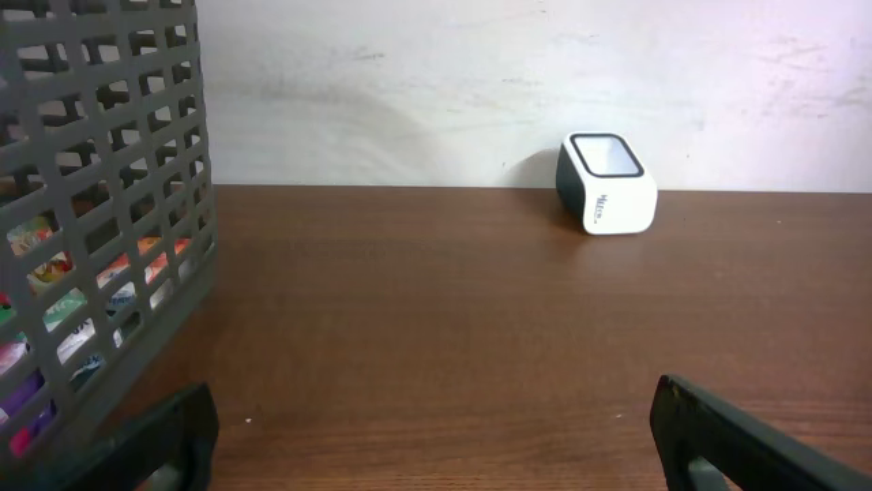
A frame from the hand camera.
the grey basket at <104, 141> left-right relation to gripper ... left
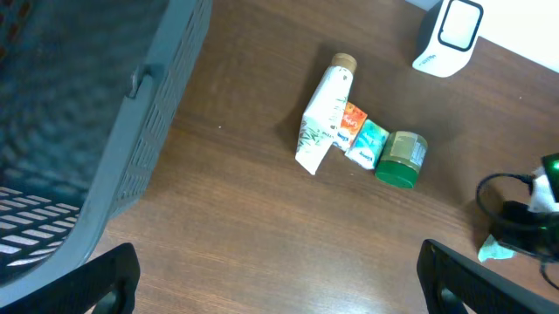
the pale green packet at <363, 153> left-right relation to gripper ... right
